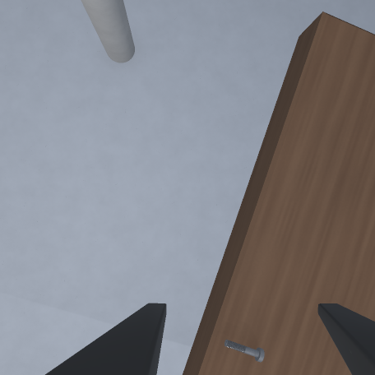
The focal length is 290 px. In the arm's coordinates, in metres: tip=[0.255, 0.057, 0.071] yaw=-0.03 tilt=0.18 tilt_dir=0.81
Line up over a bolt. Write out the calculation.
Bolt: pixel (247, 350)
Where the gripper would land: (232, 290)
Offset right in the image ≈ 0.007 m
Offset up in the image ≈ -0.026 m
Image right, in the arm's axes = (cos(yaw), sin(yaw)) = (cos(-0.03), sin(-0.03)) = (1.000, -0.030)
Image up, in the arm's axes = (-sin(yaw), cos(yaw)) = (0.030, 1.000)
Move = offset right × image right + offset up × image up = 0.007 × (1.000, -0.030) + (-0.026) × (0.030, 1.000) = (0.006, -0.026) m
Target = tip + move = (0.255, 0.057) + (0.006, -0.026) = (0.261, 0.031) m
Distance to move = √(0.006² + (-0.026)²) = 0.027 m
Lined up already (within 0.02 m)? 0.027 ≥ 0.02, so no
